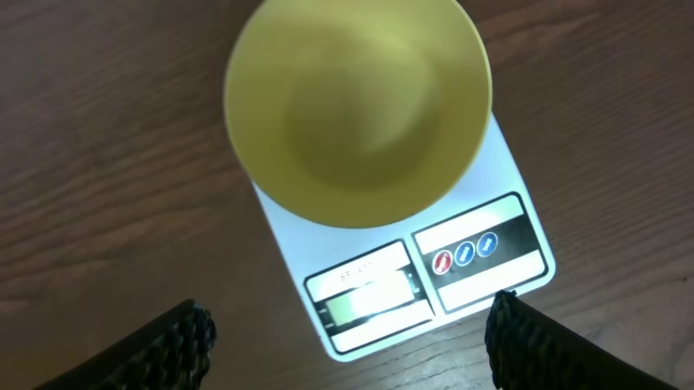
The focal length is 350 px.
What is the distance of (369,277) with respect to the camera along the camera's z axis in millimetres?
218

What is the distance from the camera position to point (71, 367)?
25.8 centimetres

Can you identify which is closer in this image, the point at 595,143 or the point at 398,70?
the point at 398,70

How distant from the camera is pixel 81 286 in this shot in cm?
25.8

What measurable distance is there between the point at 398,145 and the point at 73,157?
0.24 metres

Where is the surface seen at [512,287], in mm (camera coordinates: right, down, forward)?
(100, 57, 215)

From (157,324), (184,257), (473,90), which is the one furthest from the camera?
(184,257)

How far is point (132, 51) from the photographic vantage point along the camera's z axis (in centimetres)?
25.8

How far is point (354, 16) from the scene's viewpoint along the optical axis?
7.21 inches

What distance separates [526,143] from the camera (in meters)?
0.23

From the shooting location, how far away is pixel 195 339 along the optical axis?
9.0 centimetres

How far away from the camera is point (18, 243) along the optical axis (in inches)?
10.39

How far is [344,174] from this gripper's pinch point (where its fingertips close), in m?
0.12

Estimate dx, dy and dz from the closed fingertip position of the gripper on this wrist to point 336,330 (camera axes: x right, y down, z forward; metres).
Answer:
(-0.007, 0.052, 0.127)

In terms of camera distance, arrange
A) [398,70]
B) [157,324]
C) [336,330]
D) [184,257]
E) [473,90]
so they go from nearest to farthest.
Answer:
[157,324] → [473,90] → [398,70] → [336,330] → [184,257]

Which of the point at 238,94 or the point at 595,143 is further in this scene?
the point at 595,143

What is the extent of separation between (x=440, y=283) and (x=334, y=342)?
0.252ft

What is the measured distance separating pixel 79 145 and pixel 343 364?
251mm

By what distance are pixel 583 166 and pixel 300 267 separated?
7.60 inches

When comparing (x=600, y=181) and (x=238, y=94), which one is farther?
(x=600, y=181)

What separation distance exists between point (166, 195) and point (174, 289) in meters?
0.07

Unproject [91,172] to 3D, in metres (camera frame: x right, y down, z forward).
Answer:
(-0.192, -0.017, 0.259)

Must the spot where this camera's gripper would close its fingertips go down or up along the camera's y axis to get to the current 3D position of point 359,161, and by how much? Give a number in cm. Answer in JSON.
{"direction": "up", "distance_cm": 5.3}

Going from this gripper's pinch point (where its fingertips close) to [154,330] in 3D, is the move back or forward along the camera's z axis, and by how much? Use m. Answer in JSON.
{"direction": "back", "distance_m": 0.023}

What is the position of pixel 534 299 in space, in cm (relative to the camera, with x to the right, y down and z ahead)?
(12.0, 6.8, 22.8)

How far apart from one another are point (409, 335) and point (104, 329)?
0.22 meters

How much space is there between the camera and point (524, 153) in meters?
0.23
